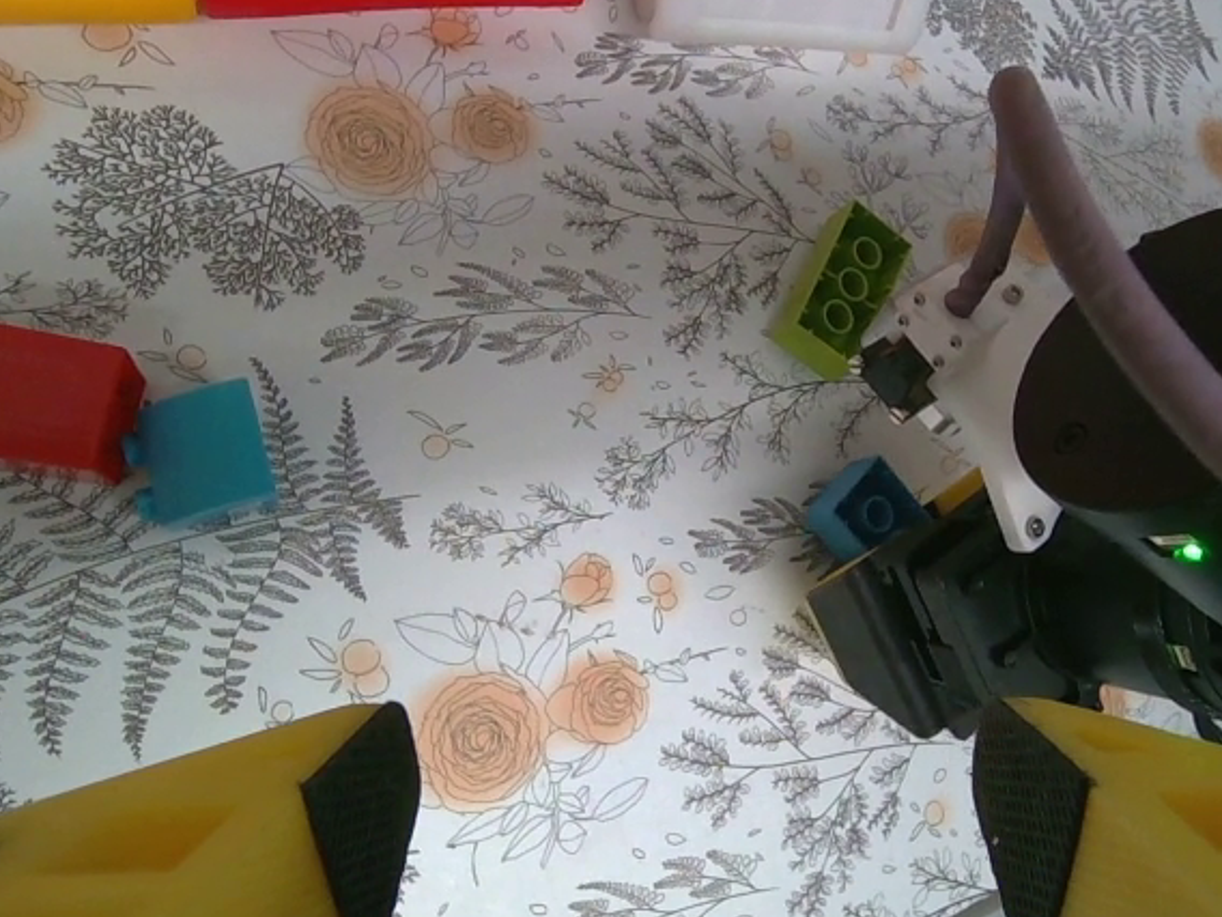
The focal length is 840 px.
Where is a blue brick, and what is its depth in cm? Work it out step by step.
Location: (194, 442)
Edge pixels: (180, 394), (212, 519)
Size in pixels = √((212 − 180)² + (519 − 394)²) = 129 px
Real size ≈ 3.4 cm
Distance from the camera = focal length × real size ÷ size in pixels = 840 × 3.4 ÷ 129 = 22.1 cm
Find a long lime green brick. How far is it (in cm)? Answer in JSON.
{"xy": [846, 283], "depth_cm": 32.6}
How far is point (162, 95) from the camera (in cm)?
25.1
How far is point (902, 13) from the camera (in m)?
0.330
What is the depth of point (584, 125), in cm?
30.9
